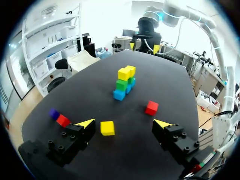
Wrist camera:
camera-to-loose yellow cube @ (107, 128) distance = 18cm
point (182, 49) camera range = 185cm
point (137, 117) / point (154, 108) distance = 6cm
